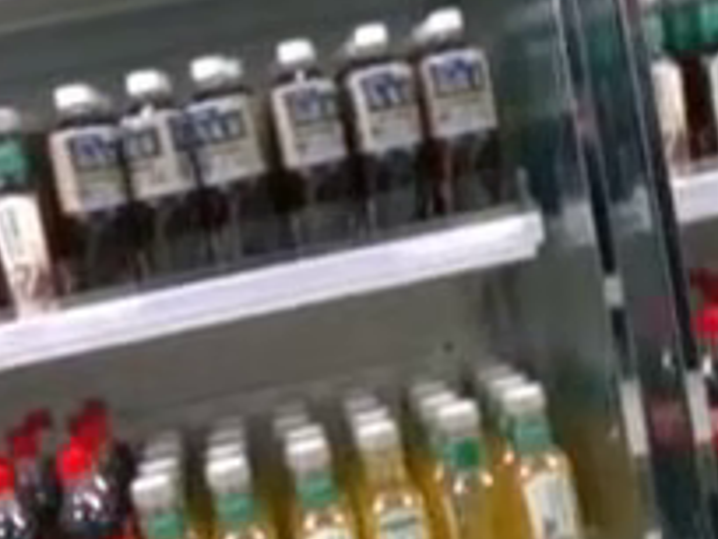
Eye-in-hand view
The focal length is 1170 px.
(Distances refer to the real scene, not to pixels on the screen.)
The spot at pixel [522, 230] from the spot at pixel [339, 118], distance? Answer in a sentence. The distance of the spot at pixel [522, 230] from the spot at pixel [339, 118] is about 7.8 inches.
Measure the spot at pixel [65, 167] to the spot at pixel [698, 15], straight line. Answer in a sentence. Going straight from the spot at pixel [65, 167] to the spot at pixel [698, 15] covers 24.0 inches.
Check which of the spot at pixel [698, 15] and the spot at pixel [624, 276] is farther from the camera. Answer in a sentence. Of the spot at pixel [698, 15] and the spot at pixel [624, 276], the one sitting further away is the spot at pixel [698, 15].
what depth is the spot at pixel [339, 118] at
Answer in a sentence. The distance from the camera to the spot at pixel [339, 118] is 43.2 inches.
